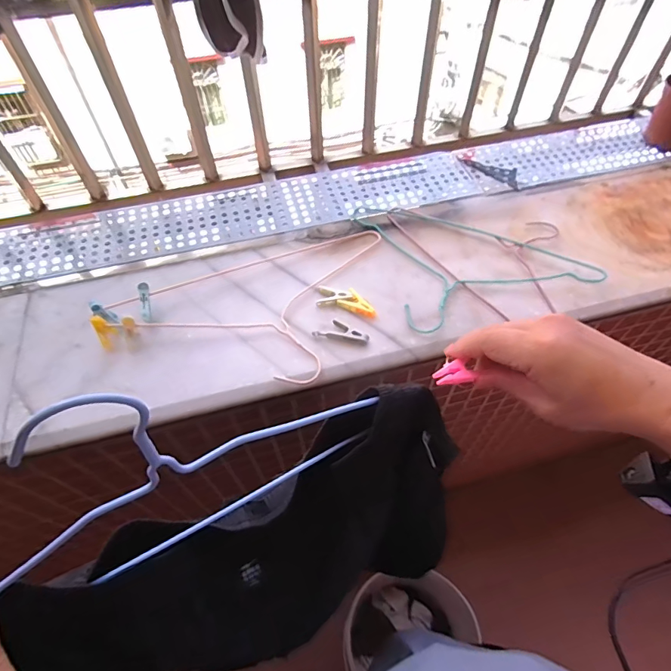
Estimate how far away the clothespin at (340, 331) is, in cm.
61.8
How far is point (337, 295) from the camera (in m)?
0.652
